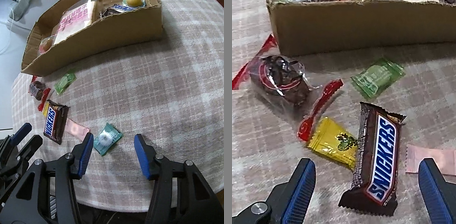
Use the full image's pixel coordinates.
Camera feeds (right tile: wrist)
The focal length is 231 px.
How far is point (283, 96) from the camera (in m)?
0.15
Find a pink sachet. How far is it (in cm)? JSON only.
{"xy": [446, 161], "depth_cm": 17.5}
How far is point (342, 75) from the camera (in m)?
0.20
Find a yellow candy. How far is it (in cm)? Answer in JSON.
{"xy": [334, 143], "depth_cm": 16.2}
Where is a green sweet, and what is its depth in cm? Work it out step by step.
Location: (377, 77)
Edge pixels: (369, 66), (387, 87)
Size in pixels = √((387 - 369)² + (87 - 66)²) = 28 px
Real size ≈ 2.4 cm
Distance = focal length × real size / size in pixels = 231 × 2.4 / 28 = 19.8 cm
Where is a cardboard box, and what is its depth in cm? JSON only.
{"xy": [391, 26], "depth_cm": 18.7}
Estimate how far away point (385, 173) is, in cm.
14.5
